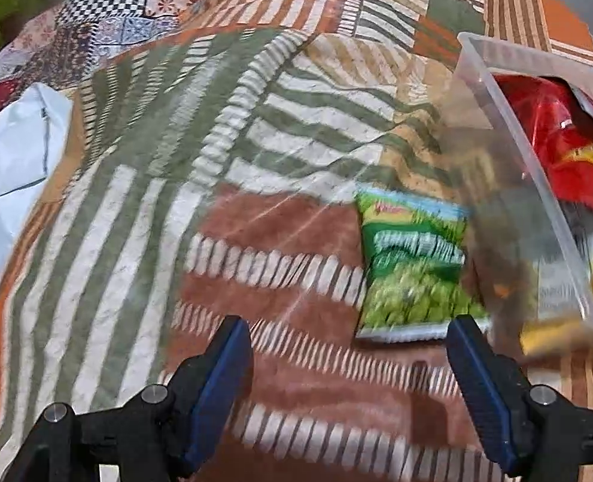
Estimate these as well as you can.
### Which is the more faraway one, pixel (211, 354) or pixel (97, 63)?
pixel (97, 63)

### I'm wondering how far pixel (310, 402) is from pixel (46, 190).
324 mm

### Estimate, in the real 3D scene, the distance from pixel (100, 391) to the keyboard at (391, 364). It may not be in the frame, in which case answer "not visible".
not visible

### Can you see the green pea snack bag? True or false?
true

